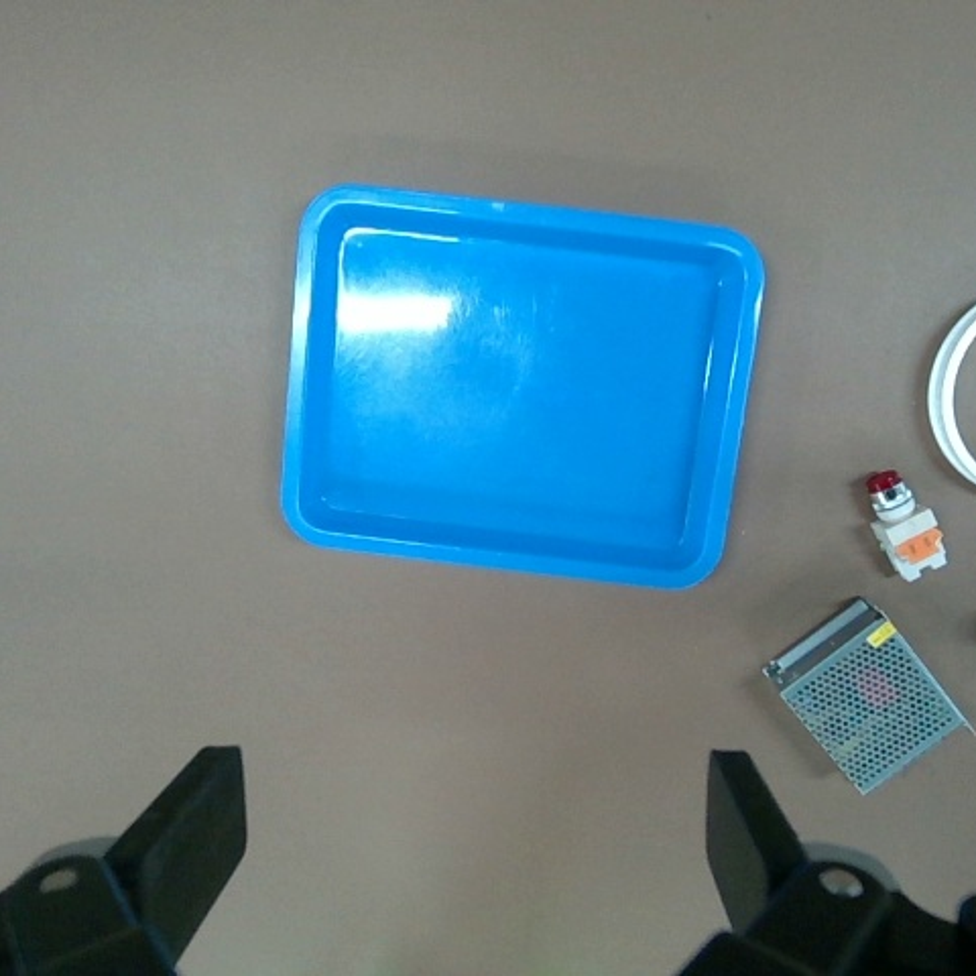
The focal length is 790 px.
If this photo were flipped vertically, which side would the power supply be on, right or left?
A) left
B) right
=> B)
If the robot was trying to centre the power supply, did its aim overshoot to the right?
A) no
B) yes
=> A)
